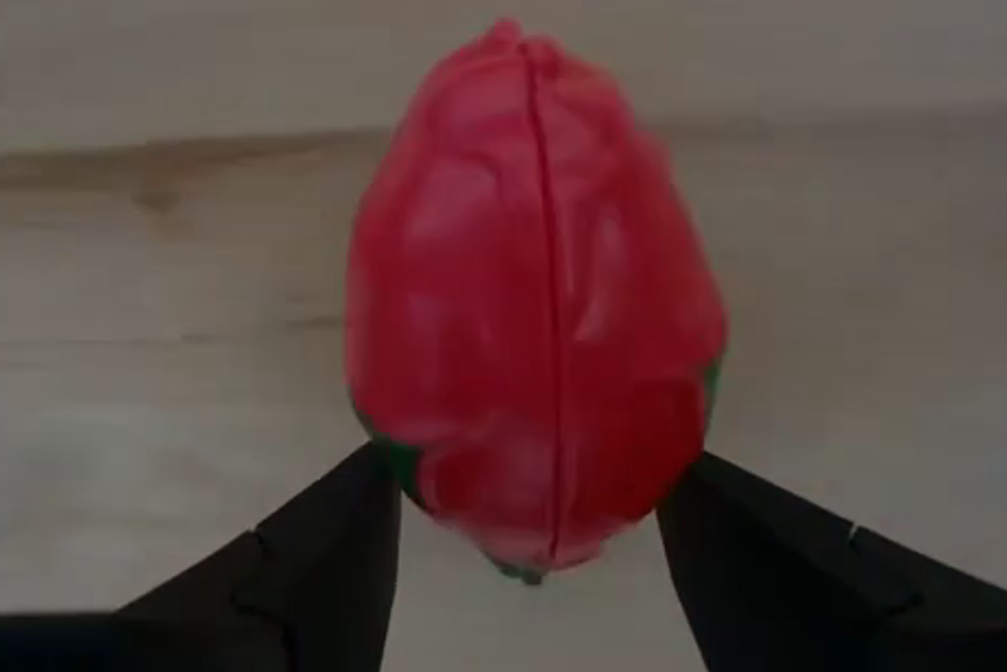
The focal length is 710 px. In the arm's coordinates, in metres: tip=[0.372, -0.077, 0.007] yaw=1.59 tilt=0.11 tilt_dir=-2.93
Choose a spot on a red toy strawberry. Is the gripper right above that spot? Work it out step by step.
Red toy strawberry: at (537, 308)
Going straight down, the gripper lands at: (529, 478)
Gap right in the picture ≈ -0.001 m
Gap up in the picture ≈ 0.031 m
Picture right, in the arm's axes = (cos(yaw), sin(yaw)) = (cos(1.59), sin(1.59)) = (-0.019, 1.000)
Picture up, in the arm's axes = (-sin(yaw), cos(yaw)) = (-1.000, -0.019)
Move = gap right × picture right + gap up × picture up = -0.001 × (-0.019, 1.000) + 0.031 × (-1.000, -0.019) = (-0.031, -0.002) m
Goal = tip + move = (0.372, -0.077) + (-0.031, -0.002) = (0.341, -0.079) m
Distance to move = √((-0.031)² + (-0.002)²) = 0.031 m
Lined up (within 0.02 m)? 0.031 ≥ 0.02, so no
